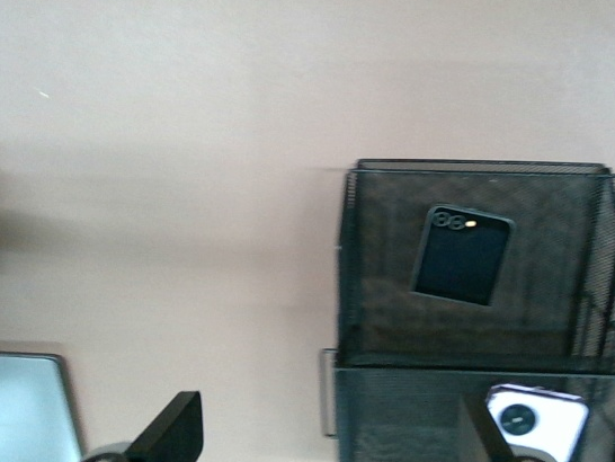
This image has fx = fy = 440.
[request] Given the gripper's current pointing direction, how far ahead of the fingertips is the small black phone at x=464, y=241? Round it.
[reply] Approximately 21 cm.
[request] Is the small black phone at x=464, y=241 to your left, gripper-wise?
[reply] no
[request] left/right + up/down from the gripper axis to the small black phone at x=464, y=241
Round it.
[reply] Right 10 cm, up 4 cm.
